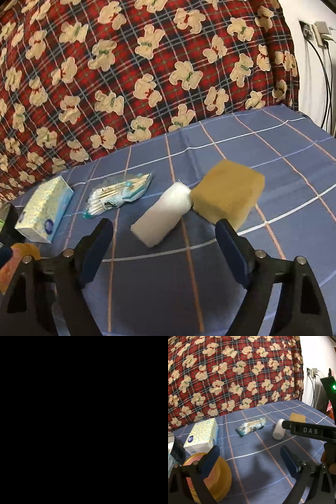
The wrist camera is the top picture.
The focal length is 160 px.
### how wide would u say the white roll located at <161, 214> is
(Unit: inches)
Approx. 1.3 inches.

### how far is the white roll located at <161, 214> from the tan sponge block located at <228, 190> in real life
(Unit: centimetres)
Approx. 7.2 centimetres.

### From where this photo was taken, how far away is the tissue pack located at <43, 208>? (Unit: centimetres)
Approx. 21.6 centimetres.

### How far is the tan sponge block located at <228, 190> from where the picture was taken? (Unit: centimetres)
Approx. 14.1 centimetres.

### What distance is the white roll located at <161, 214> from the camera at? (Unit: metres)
Approx. 0.163 metres.

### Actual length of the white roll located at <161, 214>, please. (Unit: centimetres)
Approx. 7.8 centimetres.

